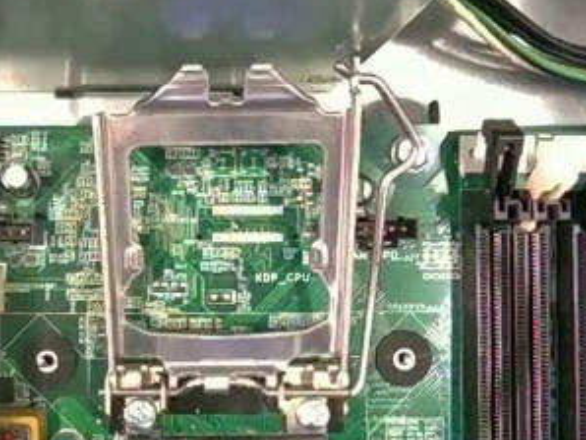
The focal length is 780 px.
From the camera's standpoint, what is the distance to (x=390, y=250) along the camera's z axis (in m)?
0.171

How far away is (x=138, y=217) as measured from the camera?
16.3cm

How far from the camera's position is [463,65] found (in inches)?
7.13

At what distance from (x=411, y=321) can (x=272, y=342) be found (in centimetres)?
3.0

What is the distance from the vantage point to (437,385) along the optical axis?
0.563 feet

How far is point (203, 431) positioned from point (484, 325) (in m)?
0.063

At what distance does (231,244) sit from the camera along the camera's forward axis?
6.52 inches

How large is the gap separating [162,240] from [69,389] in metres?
0.037

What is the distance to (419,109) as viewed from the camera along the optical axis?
7.05 inches

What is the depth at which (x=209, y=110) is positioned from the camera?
0.142 meters

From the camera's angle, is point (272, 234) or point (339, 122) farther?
point (272, 234)

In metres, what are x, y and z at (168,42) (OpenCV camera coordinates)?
(-0.021, -0.029, 0.126)

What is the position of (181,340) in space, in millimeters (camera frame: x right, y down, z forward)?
(-24, 26, 163)

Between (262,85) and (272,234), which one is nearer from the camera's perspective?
(262,85)

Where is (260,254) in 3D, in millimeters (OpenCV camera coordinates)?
(-7, 7, 167)

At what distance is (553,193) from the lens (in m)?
0.160

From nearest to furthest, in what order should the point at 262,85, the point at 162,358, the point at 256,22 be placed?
1. the point at 256,22
2. the point at 262,85
3. the point at 162,358

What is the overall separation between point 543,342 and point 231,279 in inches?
2.62

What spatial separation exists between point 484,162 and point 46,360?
4.00 inches

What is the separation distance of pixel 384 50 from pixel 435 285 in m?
0.054

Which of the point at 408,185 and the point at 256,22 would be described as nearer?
the point at 256,22

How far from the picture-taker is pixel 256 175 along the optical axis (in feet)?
0.547

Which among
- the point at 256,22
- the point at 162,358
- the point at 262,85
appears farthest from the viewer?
the point at 162,358
